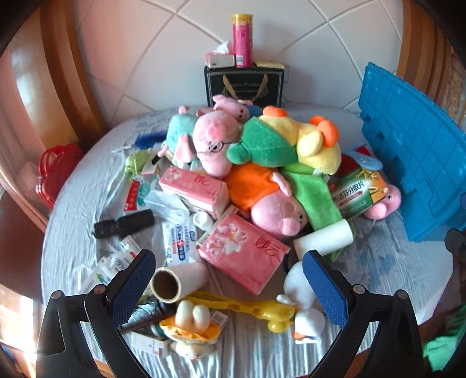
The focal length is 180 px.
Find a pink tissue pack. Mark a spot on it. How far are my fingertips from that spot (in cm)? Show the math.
Where the fingertips would meet: at (229, 245), depth ~ 13.1 cm
Pink tissue pack: at (236, 247), depth ~ 26.7 cm
Ahead = object depth - fingertip depth = 26.7 - 13.1 = 13.6 cm
Right of the fingertips ~ 1.1 cm
Down from the fingertips ~ 4.0 cm
Total distance = sqrt(ahead**2 + right**2 + down**2) = sqrt(13.6**2 + 1.1**2 + 4.0**2) = 14.2 cm
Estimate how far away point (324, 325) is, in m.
0.201
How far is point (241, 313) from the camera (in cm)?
24.6
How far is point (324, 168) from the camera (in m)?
0.267
